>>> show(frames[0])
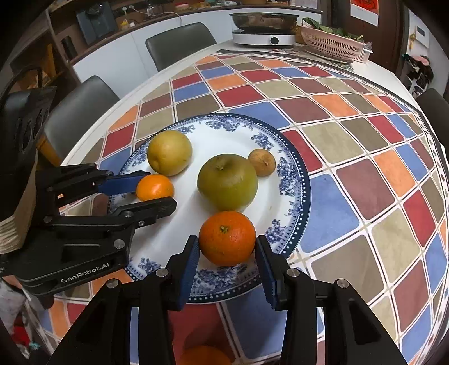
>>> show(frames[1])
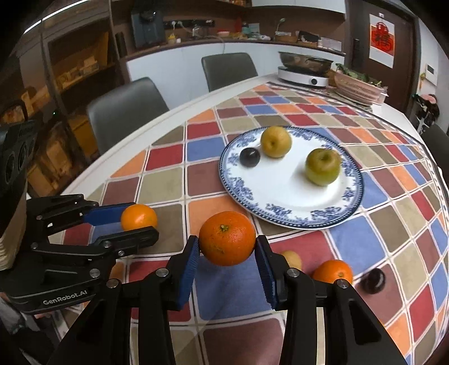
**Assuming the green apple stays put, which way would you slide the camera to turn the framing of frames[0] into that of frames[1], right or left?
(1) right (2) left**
(2) left

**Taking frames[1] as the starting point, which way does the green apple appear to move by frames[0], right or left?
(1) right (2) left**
(2) left

